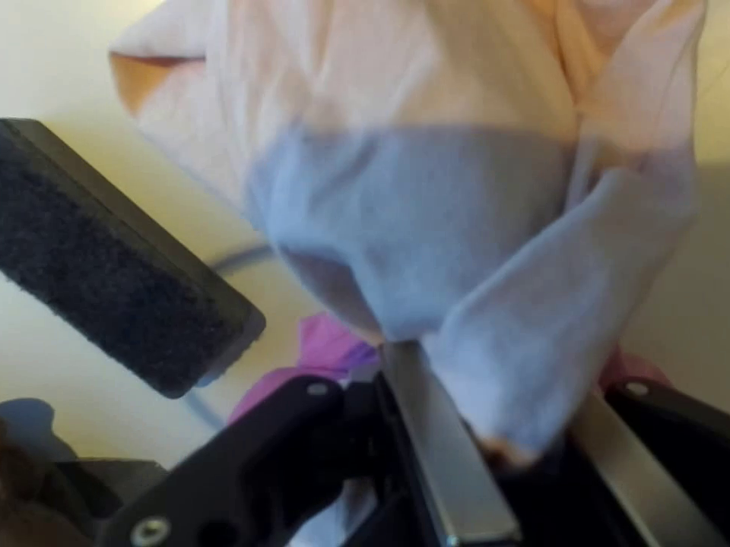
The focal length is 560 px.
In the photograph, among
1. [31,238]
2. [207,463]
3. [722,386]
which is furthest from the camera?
[722,386]

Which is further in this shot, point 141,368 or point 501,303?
point 141,368

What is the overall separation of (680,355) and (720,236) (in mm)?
53

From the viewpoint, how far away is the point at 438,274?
4.40 inches

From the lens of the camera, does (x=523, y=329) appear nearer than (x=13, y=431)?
Yes

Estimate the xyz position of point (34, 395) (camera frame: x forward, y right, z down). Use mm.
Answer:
(255, -155, 57)

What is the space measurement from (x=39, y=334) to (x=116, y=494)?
8.7 cm

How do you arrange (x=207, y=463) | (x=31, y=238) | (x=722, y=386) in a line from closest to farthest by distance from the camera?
(x=207, y=463) < (x=31, y=238) < (x=722, y=386)

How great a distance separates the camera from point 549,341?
0.322ft

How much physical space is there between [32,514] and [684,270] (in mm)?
301

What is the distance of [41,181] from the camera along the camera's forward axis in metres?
0.182

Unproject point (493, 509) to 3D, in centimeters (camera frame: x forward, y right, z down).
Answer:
(7.6, 1.7, 3.2)

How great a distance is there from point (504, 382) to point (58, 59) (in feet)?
0.655

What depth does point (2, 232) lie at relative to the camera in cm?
18.6

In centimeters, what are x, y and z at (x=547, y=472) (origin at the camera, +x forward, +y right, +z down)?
(9.7, 3.1, 3.4)

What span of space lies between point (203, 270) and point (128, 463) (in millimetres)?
121

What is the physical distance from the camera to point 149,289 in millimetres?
189

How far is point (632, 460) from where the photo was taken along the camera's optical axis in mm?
88

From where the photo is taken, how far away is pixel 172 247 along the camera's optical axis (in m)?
0.204

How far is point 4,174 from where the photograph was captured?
18.2 cm

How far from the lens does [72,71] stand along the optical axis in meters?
0.204

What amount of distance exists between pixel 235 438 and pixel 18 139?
0.148 metres

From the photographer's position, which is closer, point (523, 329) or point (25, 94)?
point (523, 329)
